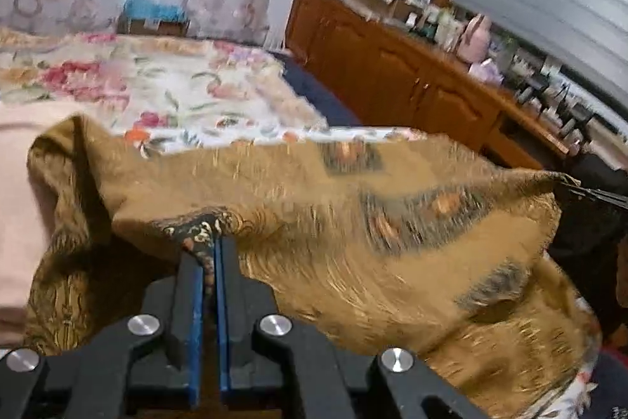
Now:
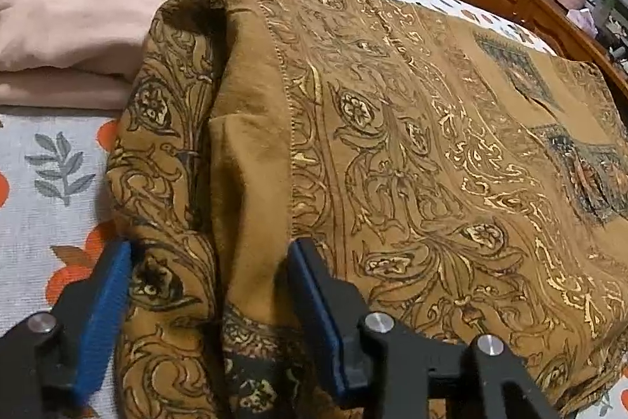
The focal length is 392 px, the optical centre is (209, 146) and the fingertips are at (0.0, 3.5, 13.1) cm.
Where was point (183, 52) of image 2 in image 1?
[49, 307]
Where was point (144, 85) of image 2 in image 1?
[28, 340]
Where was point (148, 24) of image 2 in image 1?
[23, 289]
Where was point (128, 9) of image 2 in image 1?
[7, 275]
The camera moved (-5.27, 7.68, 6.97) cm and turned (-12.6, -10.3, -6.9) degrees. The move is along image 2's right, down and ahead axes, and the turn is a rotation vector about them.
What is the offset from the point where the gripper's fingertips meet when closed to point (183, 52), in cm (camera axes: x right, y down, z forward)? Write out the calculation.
Match in image 1: (49, 307)
Lens distortion: too large to triangulate
Depth ≈ 14.9 cm
Right of the camera = (x − centre x) × depth / focal length = (183 − 209) × 14.9 / 392 = -1.0 cm
Down from the camera = (y − centre y) × depth / focal length = (52 − 146) × 14.9 / 392 = -3.6 cm
Offset = (right, down, depth) − fingertips = (-1.0, -3.6, 14.9) − (0.0, 3.5, 13.1) = (-1.0, -7.1, 1.8) cm
Between the fingers? no
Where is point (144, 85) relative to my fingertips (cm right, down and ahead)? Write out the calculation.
Match in image 1: (28, 340)
Lens distortion: too large to triangulate
Depth ≈ 13.8 cm
Right of the camera = (x − centre x) × depth / focal length = (144 − 209) × 13.8 / 392 = -2.3 cm
Down from the camera = (y − centre y) × depth / focal length = (85 − 146) × 13.8 / 392 = -2.1 cm
Offset = (right, down, depth) − fingertips = (-2.3, -2.1, 13.8) − (0.0, 3.5, 13.1) = (-2.3, -5.6, 0.7) cm
Between the fingers? no
